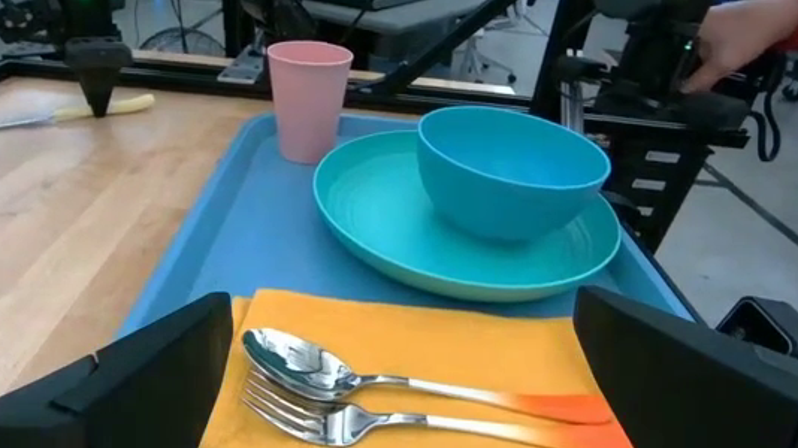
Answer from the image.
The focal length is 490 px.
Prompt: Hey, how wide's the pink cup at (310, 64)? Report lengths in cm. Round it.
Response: 7 cm.

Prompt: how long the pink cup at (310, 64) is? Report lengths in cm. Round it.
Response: 13 cm.

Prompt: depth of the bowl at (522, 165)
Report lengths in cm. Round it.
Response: 45 cm.

